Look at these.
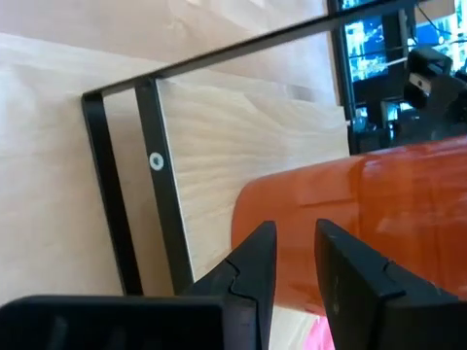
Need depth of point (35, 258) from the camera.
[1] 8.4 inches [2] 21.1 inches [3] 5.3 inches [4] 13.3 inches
[3] 5.3 inches
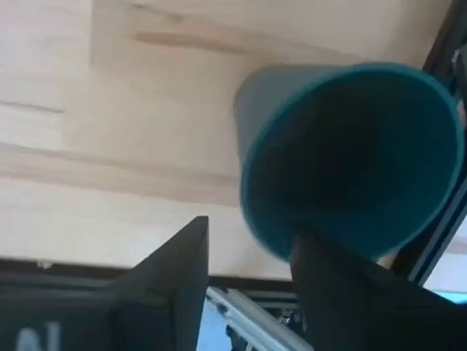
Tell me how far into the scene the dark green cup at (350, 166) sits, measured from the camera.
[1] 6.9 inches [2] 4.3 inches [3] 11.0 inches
[1] 6.9 inches
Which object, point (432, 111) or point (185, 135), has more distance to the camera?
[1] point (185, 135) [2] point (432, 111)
[1] point (185, 135)
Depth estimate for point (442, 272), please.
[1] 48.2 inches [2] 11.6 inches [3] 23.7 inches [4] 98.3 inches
[2] 11.6 inches
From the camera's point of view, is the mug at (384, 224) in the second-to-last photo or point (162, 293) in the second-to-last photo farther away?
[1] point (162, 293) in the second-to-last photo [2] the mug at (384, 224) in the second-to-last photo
[1] point (162, 293) in the second-to-last photo
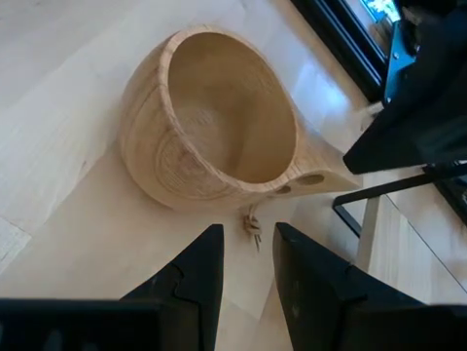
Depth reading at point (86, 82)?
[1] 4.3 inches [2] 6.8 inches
[2] 6.8 inches
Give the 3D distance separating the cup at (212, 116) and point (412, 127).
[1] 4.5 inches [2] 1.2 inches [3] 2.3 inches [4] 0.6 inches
[1] 4.5 inches
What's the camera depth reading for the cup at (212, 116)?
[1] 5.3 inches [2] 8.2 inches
[2] 8.2 inches
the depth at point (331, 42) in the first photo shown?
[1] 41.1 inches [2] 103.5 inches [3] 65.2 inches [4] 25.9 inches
[4] 25.9 inches
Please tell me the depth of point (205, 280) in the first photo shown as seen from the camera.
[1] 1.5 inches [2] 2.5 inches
[2] 2.5 inches
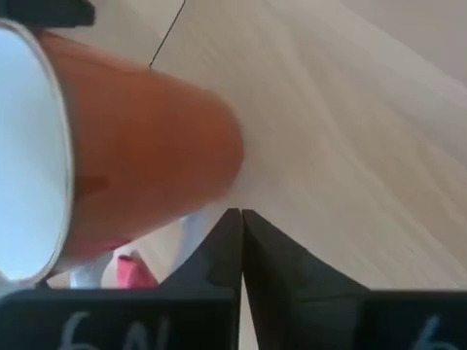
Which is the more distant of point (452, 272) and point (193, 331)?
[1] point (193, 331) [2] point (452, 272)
[2] point (452, 272)
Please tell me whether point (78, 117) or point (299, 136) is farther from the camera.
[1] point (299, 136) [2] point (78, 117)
[1] point (299, 136)
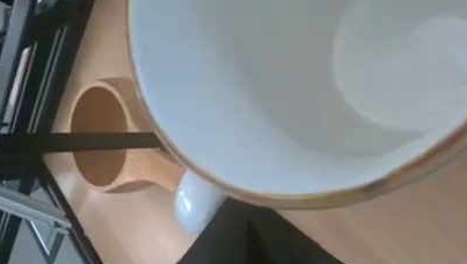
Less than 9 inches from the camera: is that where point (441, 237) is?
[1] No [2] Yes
[2] Yes
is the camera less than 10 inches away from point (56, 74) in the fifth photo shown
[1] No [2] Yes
[1] No
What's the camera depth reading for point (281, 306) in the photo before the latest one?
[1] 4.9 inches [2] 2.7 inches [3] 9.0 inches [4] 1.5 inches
[2] 2.7 inches
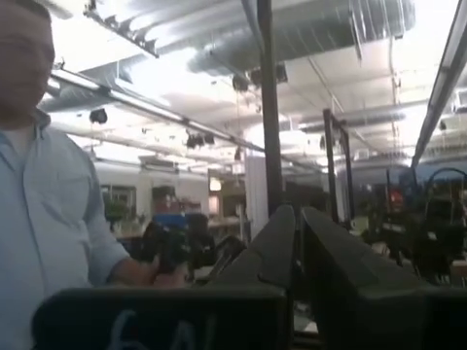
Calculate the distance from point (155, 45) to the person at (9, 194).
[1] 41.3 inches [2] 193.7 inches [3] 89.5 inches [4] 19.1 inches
[3] 89.5 inches
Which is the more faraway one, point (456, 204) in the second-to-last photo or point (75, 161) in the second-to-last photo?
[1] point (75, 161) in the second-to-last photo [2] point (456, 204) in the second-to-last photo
[1] point (75, 161) in the second-to-last photo
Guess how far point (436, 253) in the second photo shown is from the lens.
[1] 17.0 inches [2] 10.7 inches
[2] 10.7 inches
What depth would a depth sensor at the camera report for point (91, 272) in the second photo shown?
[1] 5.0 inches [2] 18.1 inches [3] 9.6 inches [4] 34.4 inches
[3] 9.6 inches
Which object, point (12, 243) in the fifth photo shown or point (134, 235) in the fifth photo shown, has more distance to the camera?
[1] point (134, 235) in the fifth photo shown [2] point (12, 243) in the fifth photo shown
[2] point (12, 243) in the fifth photo shown
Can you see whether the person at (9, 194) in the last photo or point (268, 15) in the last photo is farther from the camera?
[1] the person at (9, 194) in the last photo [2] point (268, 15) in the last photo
[2] point (268, 15) in the last photo
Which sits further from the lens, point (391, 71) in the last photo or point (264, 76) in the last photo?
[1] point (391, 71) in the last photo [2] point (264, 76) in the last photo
[1] point (391, 71) in the last photo
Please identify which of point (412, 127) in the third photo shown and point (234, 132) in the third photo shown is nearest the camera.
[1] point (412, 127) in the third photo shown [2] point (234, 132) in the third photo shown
[1] point (412, 127) in the third photo shown
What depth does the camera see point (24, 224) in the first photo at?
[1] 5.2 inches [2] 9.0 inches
[1] 5.2 inches
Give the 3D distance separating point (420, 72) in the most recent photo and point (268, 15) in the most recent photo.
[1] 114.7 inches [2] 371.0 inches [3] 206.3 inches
[1] 114.7 inches
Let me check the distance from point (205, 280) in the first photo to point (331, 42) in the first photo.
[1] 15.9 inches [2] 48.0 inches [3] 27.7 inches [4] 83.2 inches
[3] 27.7 inches
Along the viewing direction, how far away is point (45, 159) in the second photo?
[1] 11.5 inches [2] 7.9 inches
[2] 7.9 inches
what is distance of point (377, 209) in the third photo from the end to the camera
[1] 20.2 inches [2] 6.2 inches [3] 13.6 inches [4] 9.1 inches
[2] 6.2 inches
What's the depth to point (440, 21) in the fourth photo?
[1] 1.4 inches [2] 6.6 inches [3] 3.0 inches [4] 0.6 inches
[2] 6.6 inches
